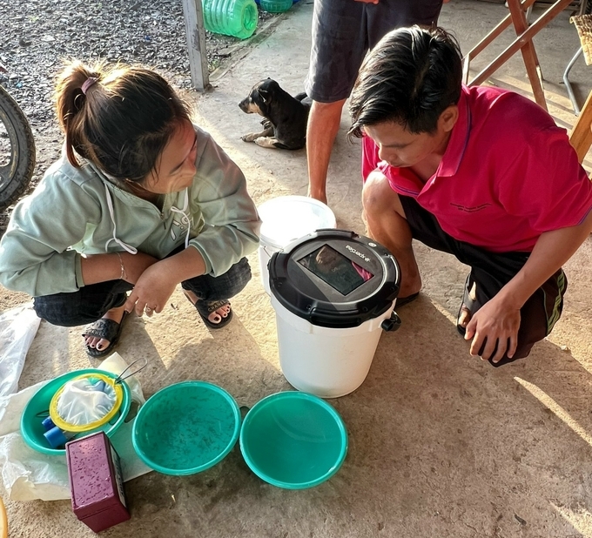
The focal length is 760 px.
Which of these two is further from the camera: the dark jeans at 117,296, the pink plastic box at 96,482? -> the dark jeans
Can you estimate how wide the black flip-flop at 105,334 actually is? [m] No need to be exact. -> around 0.1 meters
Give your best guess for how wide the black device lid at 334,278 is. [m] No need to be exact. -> around 0.3 meters
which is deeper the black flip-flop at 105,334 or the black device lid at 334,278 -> the black flip-flop
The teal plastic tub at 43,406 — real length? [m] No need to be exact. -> around 0.3 meters
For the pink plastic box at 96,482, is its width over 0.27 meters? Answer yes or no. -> no
